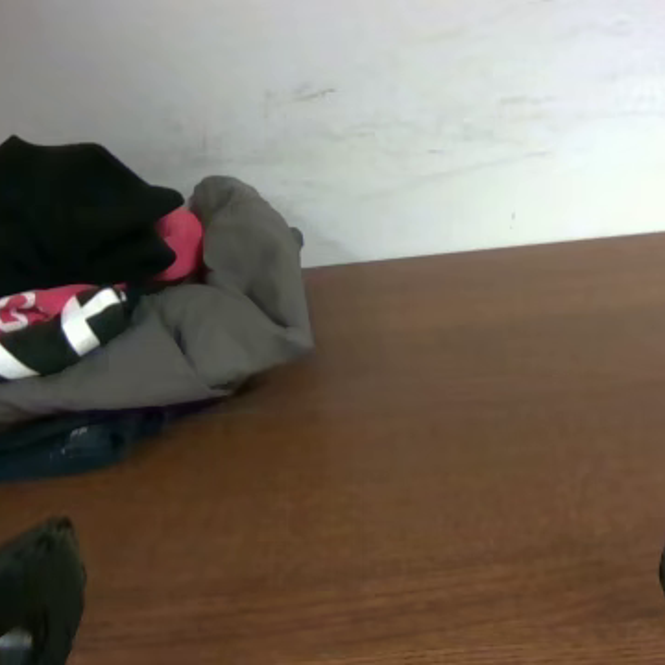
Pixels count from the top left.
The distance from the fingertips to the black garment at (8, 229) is 39.5 centimeters.
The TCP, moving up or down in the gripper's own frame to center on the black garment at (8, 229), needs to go 3.9 centimeters down.
